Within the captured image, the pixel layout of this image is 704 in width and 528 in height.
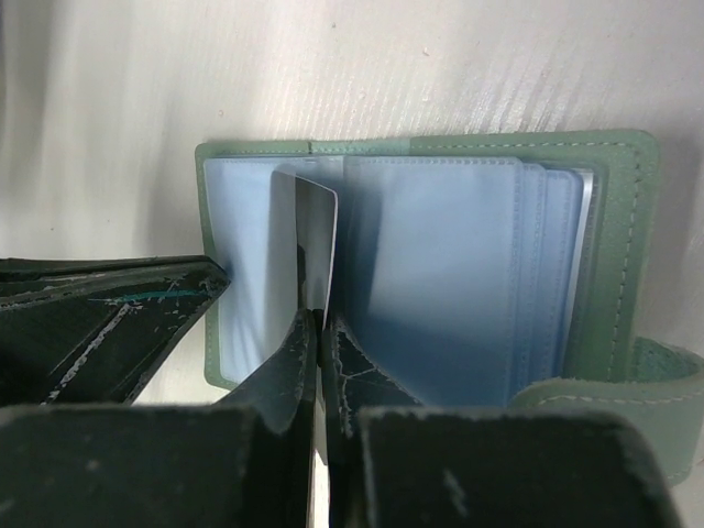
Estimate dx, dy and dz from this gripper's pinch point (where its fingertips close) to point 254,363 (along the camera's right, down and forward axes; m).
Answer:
(-0.031, 0.024, 0.047)

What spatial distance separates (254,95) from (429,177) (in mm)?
78

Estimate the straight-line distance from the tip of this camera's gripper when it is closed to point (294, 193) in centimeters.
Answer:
4.5

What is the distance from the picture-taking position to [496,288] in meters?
0.129

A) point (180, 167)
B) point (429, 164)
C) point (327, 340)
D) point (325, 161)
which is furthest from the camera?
point (180, 167)

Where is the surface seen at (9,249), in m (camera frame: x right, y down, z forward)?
(-0.251, -0.011, 0.332)

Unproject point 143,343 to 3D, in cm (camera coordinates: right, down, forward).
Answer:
(-7.7, 2.9, 17.1)

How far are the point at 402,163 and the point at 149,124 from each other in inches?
5.26

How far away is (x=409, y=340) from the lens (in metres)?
0.148

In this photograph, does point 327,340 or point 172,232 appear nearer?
point 327,340

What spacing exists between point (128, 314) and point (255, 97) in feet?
0.299

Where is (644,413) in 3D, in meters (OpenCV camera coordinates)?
(0.056, 0.028, 0.093)

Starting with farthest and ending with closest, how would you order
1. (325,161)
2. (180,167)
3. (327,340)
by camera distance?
1. (180,167)
2. (325,161)
3. (327,340)

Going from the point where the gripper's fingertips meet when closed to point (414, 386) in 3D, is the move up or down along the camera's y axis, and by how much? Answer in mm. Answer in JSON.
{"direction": "down", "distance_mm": 21}

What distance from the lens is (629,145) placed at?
0.110 m

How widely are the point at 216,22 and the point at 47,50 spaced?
0.471 ft

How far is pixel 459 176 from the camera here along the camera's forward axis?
131mm

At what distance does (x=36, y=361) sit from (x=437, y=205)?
14.0 cm

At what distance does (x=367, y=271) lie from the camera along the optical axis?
6.00 inches

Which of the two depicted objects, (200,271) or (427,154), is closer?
(427,154)

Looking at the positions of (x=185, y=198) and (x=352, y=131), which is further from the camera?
(x=185, y=198)

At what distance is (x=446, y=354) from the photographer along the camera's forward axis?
0.465 feet

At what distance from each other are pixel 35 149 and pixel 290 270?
0.221 metres

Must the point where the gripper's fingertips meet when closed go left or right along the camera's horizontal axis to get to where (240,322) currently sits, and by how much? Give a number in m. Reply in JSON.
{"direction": "left", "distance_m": 0.037}

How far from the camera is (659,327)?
112mm

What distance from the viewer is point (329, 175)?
0.514 ft

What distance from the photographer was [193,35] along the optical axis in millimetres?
186
